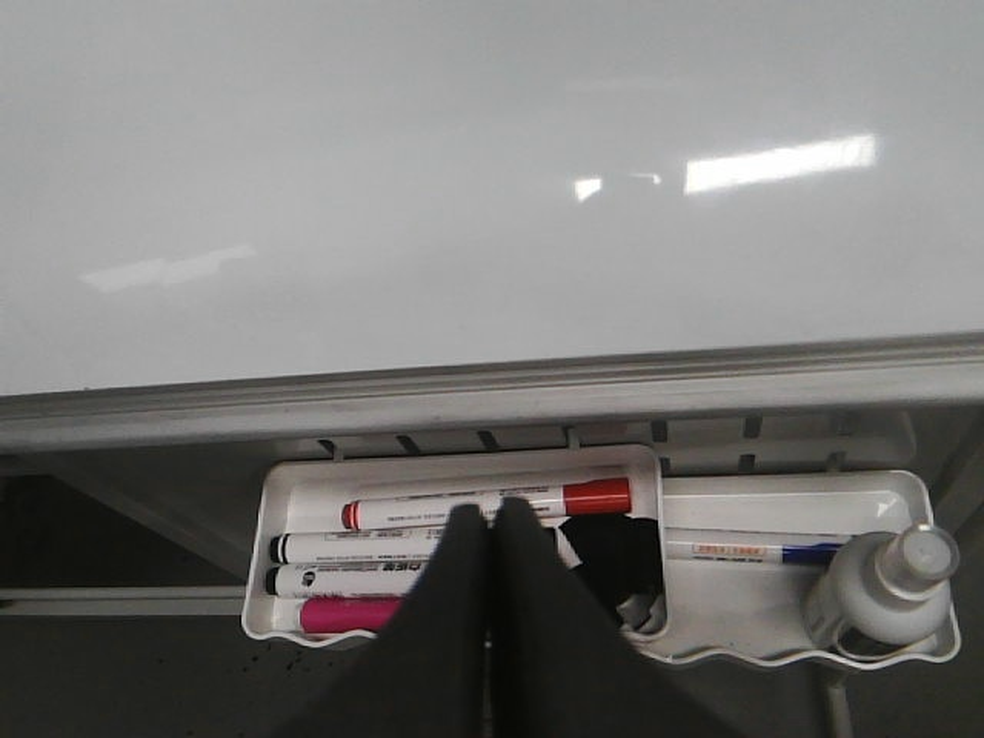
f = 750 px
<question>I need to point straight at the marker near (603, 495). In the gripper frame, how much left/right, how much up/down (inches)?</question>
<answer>Right 2.0 in, then down 4.6 in.</answer>
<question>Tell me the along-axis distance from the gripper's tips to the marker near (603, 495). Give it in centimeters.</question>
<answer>20.8 cm.</answer>
